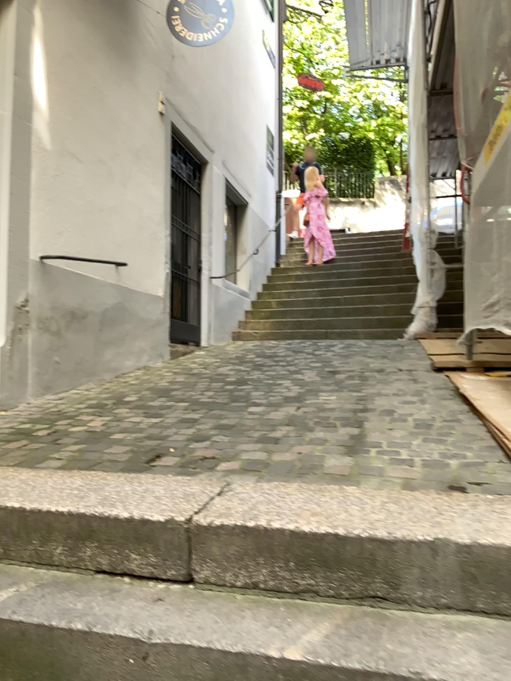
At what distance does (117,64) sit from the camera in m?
4.44

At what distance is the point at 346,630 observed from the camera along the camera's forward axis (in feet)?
3.97

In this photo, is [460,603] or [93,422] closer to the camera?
[460,603]

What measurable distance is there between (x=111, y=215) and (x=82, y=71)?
1.00 meters

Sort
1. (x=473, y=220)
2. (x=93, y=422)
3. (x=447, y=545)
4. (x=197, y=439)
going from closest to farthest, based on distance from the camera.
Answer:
(x=447, y=545)
(x=197, y=439)
(x=93, y=422)
(x=473, y=220)

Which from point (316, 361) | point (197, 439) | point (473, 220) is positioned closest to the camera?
point (197, 439)

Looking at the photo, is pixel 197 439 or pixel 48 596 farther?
pixel 197 439

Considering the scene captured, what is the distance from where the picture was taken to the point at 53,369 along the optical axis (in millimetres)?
3629

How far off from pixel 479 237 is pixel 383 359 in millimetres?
1377

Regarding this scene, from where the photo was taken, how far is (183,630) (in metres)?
1.23

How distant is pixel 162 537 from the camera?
4.87 feet

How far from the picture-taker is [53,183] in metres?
3.63

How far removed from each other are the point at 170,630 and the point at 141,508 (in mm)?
397

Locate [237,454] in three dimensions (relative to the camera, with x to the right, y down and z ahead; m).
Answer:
(-0.07, 0.43, 2.11)

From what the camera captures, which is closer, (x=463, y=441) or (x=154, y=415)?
(x=463, y=441)

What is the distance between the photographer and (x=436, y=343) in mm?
4988

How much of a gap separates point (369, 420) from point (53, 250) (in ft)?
7.51

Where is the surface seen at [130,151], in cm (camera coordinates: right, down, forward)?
(-101, -150, 460)

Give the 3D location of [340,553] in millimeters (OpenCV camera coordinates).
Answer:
(199, 508, 1353)

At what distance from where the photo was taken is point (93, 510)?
1564 mm

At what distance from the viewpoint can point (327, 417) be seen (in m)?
2.66

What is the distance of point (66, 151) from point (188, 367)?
1.83 m

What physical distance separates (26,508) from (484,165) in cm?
304
